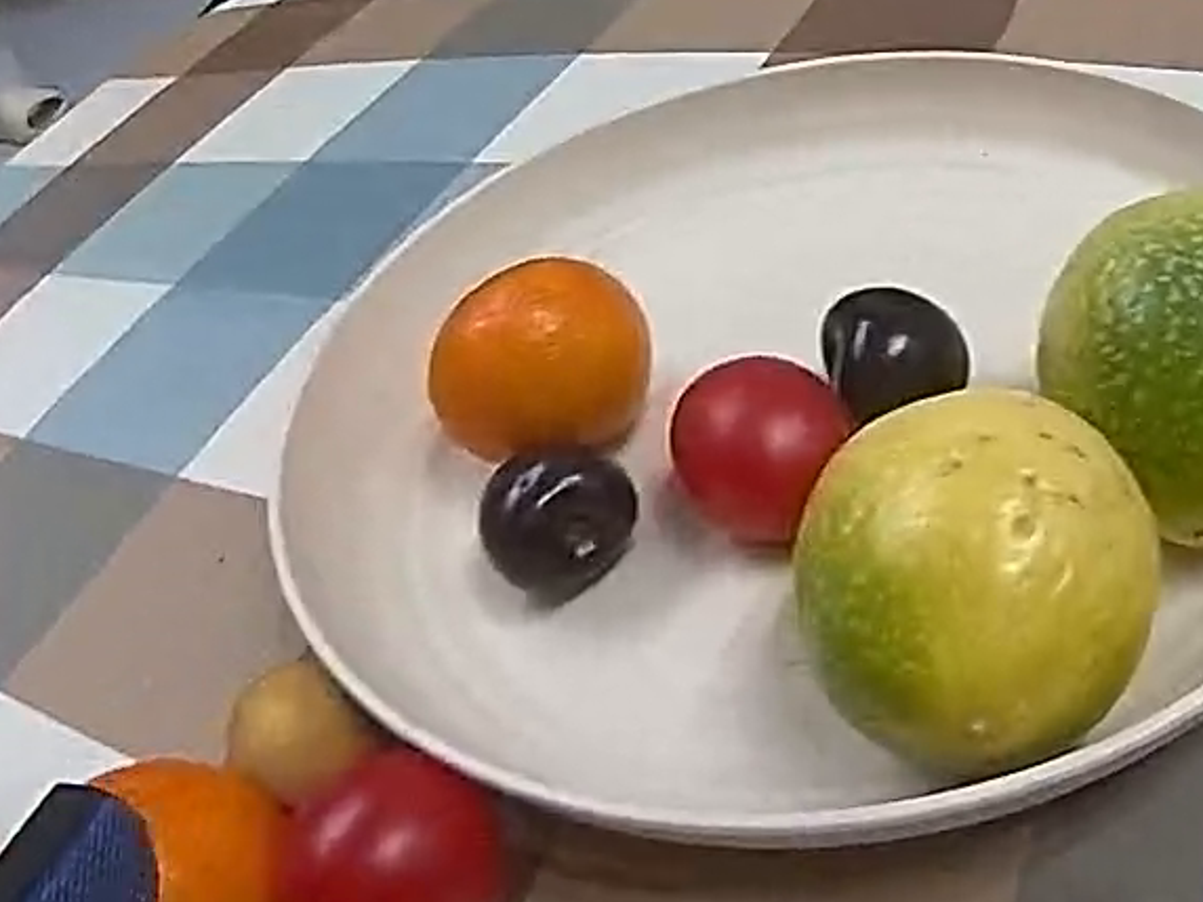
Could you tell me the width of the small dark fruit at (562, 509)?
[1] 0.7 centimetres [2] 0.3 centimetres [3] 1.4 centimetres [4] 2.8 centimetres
4
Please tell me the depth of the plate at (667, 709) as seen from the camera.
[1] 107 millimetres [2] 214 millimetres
2
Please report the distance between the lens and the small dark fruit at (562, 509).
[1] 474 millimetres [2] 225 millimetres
2
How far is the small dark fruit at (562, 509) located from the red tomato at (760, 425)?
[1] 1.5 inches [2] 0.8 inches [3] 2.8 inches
1
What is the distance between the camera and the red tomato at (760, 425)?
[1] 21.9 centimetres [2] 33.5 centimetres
1
